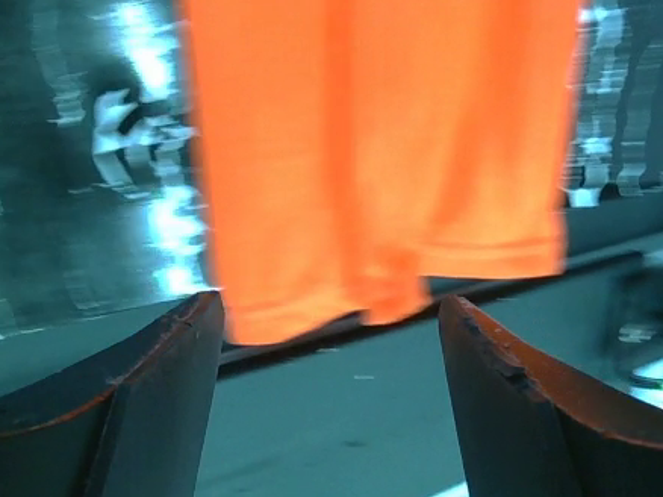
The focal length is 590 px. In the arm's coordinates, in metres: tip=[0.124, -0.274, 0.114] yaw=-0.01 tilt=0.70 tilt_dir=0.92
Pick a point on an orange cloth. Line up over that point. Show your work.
Orange cloth: pixel (382, 14)
Going straight down, the gripper lands at: (221, 216)
Offset right in the image ≈ 0.069 m
Offset up in the image ≈ 0.076 m
Image right, in the arm's axes = (cos(yaw), sin(yaw)) = (cos(-0.01), sin(-0.01)) = (1.000, -0.010)
Image up, in the arm's axes = (-sin(yaw), cos(yaw)) = (0.010, 1.000)
Move = offset right × image right + offset up × image up = 0.069 × (1.000, -0.010) + 0.076 × (0.010, 1.000) = (0.070, 0.075) m
New position = tip + move = (0.124, -0.274) + (0.070, 0.075) = (0.194, -0.199) m
Length of the move = √(0.070² + 0.075²) = 0.103 m
Lined up already (within 0.02 m)? 0.103 ≥ 0.02, so no
